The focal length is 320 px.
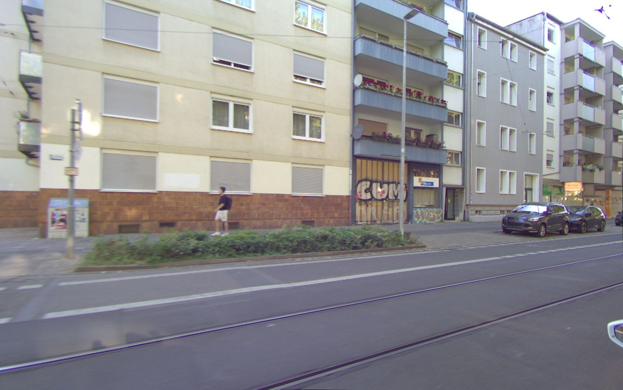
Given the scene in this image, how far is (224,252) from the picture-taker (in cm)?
855

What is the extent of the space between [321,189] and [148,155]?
832cm

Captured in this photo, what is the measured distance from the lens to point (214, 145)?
46.6 feet

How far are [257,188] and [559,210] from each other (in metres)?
16.2

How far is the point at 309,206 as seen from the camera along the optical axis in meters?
16.6

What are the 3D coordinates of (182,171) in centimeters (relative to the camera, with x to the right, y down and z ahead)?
(-555, -107, 1350)

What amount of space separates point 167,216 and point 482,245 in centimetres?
1231

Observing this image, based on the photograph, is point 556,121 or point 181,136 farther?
point 556,121

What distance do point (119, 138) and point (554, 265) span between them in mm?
14465

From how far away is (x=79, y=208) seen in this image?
11449mm

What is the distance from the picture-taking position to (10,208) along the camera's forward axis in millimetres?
15234

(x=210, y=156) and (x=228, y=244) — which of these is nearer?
(x=228, y=244)

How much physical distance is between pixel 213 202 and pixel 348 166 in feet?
24.8

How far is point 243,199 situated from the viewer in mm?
14803

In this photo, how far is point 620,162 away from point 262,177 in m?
45.5

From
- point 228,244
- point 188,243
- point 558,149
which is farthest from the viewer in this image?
point 558,149

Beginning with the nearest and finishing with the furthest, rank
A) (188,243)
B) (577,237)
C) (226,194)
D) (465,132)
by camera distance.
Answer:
(188,243) → (226,194) → (577,237) → (465,132)

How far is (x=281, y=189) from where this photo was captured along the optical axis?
15.8 m

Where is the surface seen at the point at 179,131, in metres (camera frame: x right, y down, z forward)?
(-5.67, -2.65, 13.43)

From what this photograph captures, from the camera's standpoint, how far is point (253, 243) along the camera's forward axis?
925 centimetres

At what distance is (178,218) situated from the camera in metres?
13.4

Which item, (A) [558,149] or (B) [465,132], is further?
(A) [558,149]

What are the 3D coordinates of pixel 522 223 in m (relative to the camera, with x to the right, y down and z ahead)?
(10.52, 1.27, 16.11)
